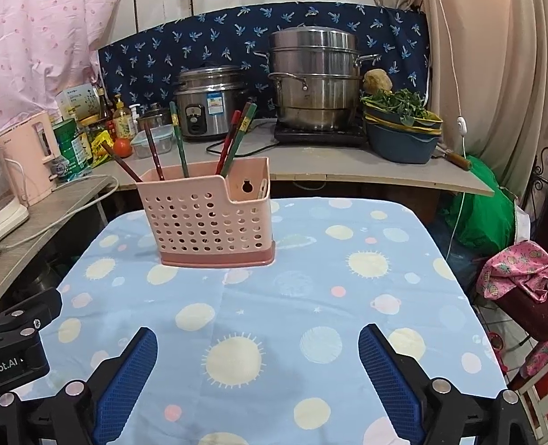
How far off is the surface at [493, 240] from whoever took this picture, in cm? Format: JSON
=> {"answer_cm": 70.0}
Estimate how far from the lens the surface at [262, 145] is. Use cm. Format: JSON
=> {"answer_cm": 81.9}
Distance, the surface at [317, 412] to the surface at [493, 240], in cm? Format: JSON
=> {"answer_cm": 85.7}
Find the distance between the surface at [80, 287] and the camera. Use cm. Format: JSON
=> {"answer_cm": 37.5}
